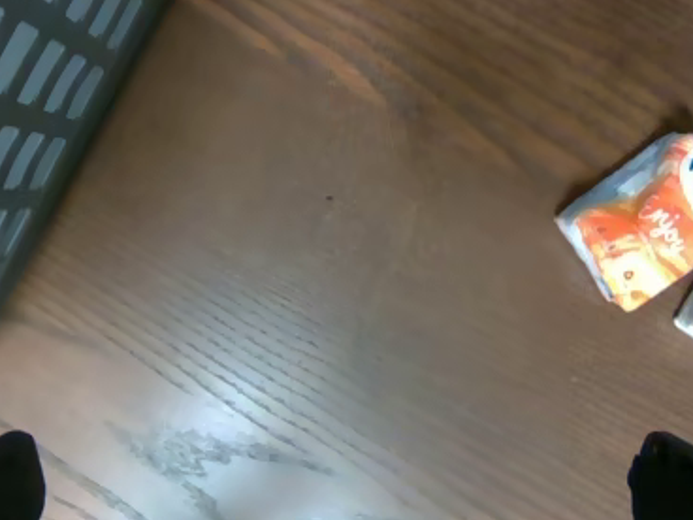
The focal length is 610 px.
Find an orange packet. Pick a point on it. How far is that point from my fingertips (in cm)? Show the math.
Where the fingertips would meet: pixel (323, 470), depth ≈ 9.5 cm
Orange packet: pixel (667, 211), depth ≈ 27.1 cm
Ahead = object depth - fingertip depth = 27.1 - 9.5 = 17.6 cm
Right of the fingertips ≈ 15.2 cm
Down from the fingertips ≈ -5.3 cm
Total distance = √(ahead² + right² + down²) = √(17.6² + 15.2² + (-5.3)²) = 23.9 cm
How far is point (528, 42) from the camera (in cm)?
30.6
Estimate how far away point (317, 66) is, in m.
0.313
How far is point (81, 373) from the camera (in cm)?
32.5
